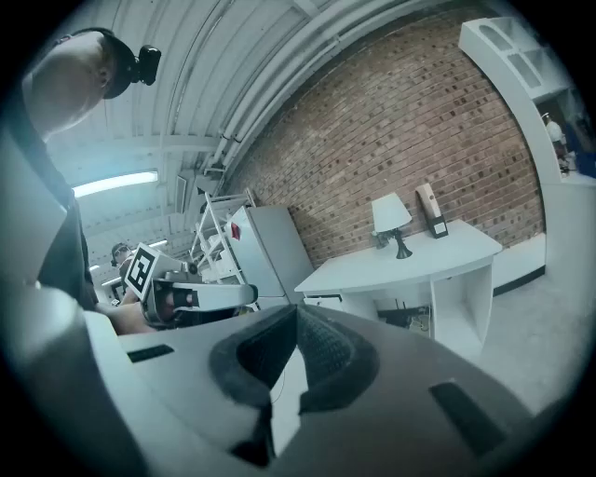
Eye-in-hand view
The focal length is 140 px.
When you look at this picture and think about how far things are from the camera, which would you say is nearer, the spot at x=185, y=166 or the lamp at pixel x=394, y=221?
The lamp at pixel x=394, y=221.
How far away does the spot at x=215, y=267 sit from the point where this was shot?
1.965 m.
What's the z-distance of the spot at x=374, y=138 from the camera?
0.871 m.
